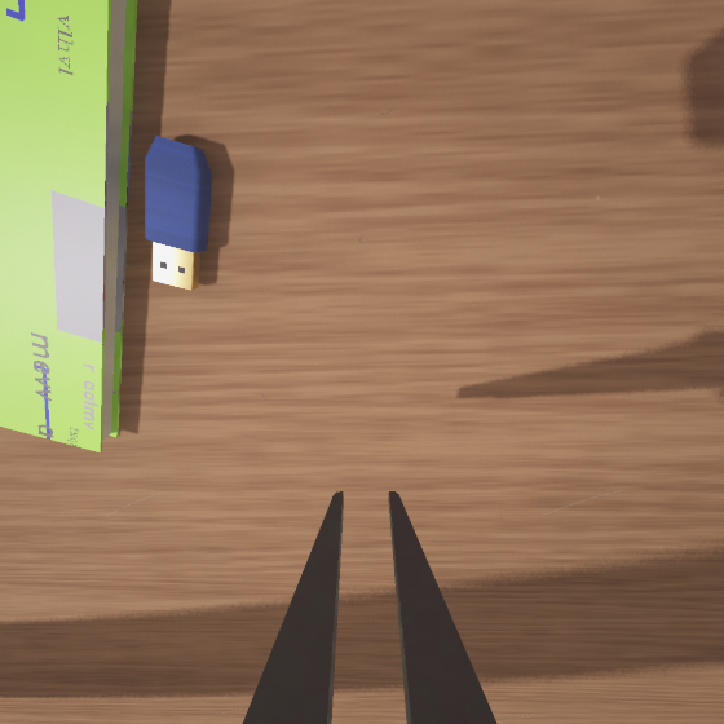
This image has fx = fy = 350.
Query: Guess how far the spot at pixel x=506, y=233 is from the lens.
Result: About 10.2 cm.
Query: Say the depth of the plug at x=177, y=211.
Result: Maybe 9.5 cm.
Query: What depth would a depth sensor at the camera report for the spot at pixel x=652, y=256?
Result: Roughly 10.4 cm from the viewpoint.
Query: am i right that the spot at pixel x=676, y=681 is further from camera than the spot at pixel x=592, y=539
Result: yes
Query: Taking depth into account, what's the distance between the spot at pixel x=25, y=599 and the plug at x=177, y=211?
Result: ~23.1 cm
